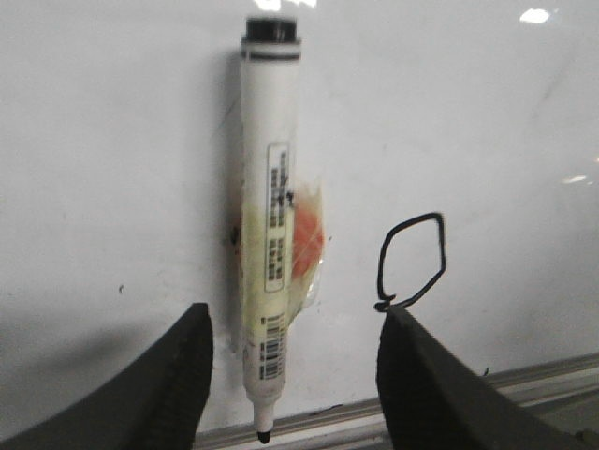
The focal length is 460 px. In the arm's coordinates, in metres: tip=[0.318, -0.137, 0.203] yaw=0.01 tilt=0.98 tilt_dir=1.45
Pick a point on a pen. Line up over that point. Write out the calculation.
Pen: pixel (270, 216)
Where the gripper would land: (266, 385)
Gap right in the picture ≈ -0.010 m
Gap up in the picture ≈ 0.033 m
Picture right, in the arm's axes = (cos(yaw), sin(yaw)) = (cos(0.01), sin(0.01)) = (1.000, 0.010)
Picture up, in the arm's axes = (-sin(yaw), cos(yaw)) = (-0.010, 1.000)
Move = gap right * picture right + gap up * picture up = -0.010 * (1.000, 0.010) + 0.033 * (-0.010, 1.000) = (-0.010, 0.033) m
Target = tip + move = (0.318, -0.137) + (-0.010, 0.033) = (0.308, -0.104) m
Distance to move = sqrt((-0.010)^2 + 0.033^2) = 0.034 m
Lined up before moving (within 0.02 m)? 0.034 >= 0.02, so no
